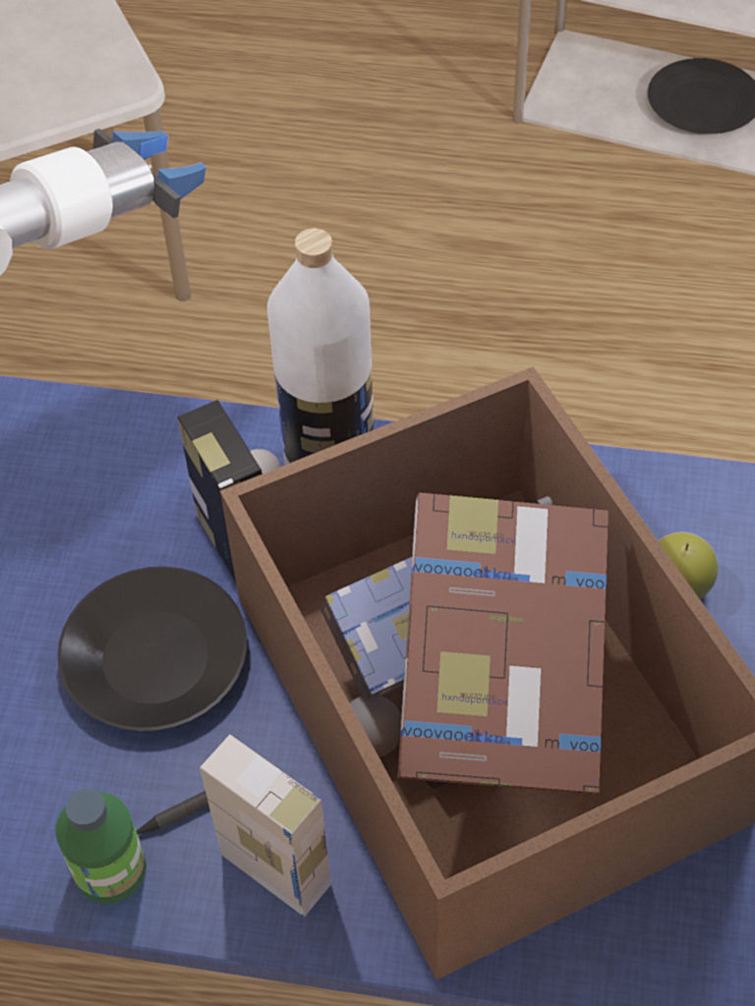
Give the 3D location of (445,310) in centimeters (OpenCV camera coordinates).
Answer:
(12.0, -33.7, 283.4)

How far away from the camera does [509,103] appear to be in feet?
10.302

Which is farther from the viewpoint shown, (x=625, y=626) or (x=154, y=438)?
(x=154, y=438)

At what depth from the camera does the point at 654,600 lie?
4.416ft

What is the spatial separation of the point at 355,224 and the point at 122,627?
5.317 ft

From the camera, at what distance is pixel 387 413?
8.877 ft

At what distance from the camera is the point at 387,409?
2.710 meters

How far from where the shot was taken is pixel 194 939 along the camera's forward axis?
131.0cm

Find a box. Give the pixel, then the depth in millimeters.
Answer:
(267, 824), 1205 millimeters

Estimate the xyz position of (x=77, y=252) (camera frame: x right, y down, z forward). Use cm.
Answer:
(-54.5, -45.4, 293.4)

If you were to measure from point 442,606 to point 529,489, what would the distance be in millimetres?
275

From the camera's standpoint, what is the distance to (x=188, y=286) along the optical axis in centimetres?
283.9

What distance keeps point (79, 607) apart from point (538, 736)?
1.485 ft

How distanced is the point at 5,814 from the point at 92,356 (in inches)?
59.73

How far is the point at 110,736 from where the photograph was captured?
1418 mm

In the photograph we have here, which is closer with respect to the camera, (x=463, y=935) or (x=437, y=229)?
(x=463, y=935)

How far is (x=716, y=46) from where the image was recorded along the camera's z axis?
10.576 ft

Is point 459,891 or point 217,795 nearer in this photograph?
point 459,891
